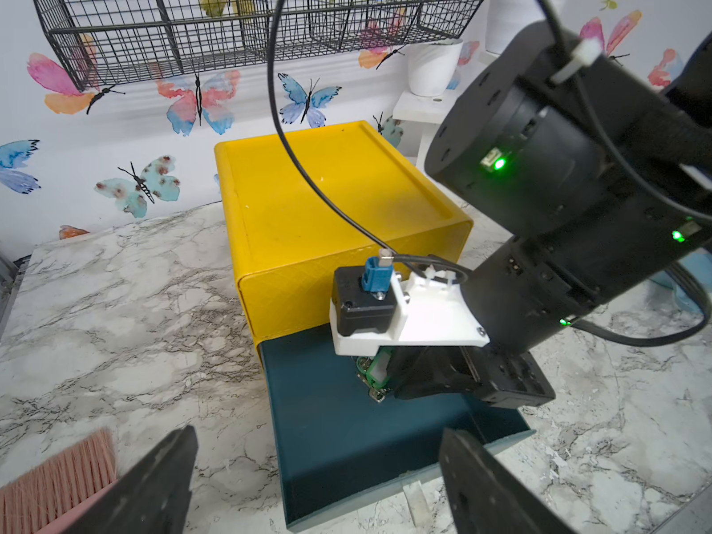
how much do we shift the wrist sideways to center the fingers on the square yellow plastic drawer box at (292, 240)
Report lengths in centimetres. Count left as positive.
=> 1.7
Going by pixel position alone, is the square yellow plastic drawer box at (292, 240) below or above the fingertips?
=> above
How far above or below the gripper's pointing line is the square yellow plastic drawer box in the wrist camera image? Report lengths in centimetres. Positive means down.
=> -1.0
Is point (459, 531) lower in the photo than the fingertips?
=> yes
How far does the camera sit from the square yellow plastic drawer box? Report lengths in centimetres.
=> 21.6
